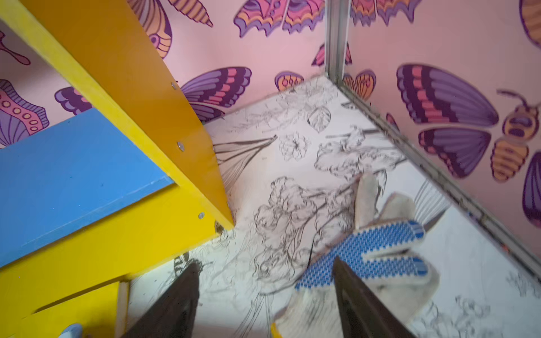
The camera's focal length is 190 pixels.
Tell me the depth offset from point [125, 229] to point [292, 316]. roughly -10.9 cm
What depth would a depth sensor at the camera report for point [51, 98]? roughly 36.2 cm
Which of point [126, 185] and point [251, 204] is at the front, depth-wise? point [126, 185]
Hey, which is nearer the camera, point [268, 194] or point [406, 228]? point [406, 228]
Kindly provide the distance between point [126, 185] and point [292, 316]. roughly 20.7 cm
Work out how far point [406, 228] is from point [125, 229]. roughly 40.3 cm
